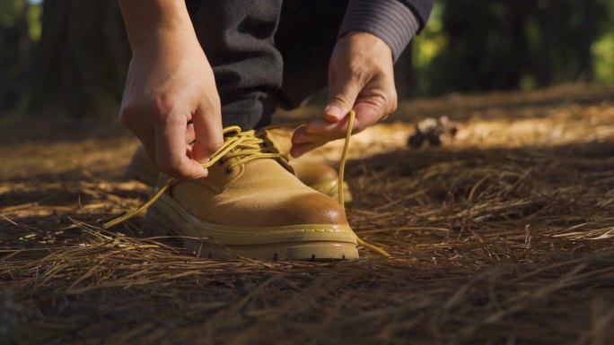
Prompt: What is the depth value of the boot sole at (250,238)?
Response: approximately 44.9 inches

